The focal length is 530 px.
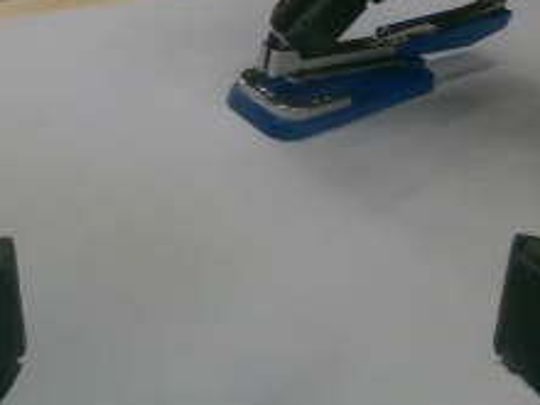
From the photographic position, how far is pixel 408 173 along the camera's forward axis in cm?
27.9

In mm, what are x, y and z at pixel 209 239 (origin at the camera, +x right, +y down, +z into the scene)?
(-25, 15, 219)

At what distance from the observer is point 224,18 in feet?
1.35

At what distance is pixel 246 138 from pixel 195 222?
0.07 metres

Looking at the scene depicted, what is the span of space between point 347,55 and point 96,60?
154 mm

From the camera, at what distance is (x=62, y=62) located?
12.62 inches

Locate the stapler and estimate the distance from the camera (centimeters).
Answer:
[347,84], 31.4 centimeters

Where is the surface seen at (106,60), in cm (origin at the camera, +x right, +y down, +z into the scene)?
(-10.4, -9.1, 33.3)

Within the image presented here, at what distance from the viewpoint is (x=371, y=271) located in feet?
0.72

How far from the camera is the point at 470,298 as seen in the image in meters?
0.22

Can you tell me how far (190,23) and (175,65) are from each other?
7.0 cm

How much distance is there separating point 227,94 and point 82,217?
134 mm

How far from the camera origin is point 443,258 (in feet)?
0.76

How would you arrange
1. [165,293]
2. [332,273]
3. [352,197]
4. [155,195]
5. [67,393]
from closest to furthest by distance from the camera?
[67,393], [165,293], [332,273], [155,195], [352,197]

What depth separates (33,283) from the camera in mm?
186

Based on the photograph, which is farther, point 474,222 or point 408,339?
point 474,222

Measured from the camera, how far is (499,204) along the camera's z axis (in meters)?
0.27

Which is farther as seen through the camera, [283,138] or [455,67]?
[455,67]
